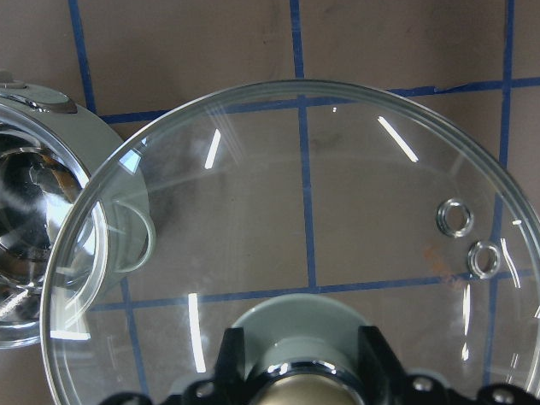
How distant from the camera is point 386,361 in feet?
0.412

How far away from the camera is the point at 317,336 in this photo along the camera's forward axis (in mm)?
149

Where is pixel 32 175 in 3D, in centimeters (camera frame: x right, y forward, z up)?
(-26.5, 44.2, 3.0)

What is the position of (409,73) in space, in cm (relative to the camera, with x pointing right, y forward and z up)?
(15.8, 44.3, 14.6)

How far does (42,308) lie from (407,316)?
0.384m

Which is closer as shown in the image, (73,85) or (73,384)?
(73,384)

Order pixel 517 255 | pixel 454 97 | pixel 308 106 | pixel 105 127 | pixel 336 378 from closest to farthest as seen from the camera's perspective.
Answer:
pixel 336 378, pixel 517 255, pixel 308 106, pixel 105 127, pixel 454 97

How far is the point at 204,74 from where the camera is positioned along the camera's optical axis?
0.446m

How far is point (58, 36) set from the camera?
438mm

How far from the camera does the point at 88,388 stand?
0.199m

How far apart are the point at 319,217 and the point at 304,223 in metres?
0.020

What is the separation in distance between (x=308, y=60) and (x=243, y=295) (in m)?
0.279

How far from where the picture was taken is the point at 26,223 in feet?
1.495

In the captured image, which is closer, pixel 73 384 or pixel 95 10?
pixel 73 384

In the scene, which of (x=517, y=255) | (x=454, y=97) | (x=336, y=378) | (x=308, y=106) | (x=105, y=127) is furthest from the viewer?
(x=454, y=97)

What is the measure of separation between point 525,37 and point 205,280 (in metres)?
0.446

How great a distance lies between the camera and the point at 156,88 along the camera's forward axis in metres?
0.451

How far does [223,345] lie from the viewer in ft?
0.458

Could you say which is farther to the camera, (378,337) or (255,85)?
(255,85)

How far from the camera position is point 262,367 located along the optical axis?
13.4 cm

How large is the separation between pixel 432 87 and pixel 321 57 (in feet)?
0.432

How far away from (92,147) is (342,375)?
1.052 feet

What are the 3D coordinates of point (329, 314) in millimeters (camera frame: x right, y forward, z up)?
(23, 152, -43)
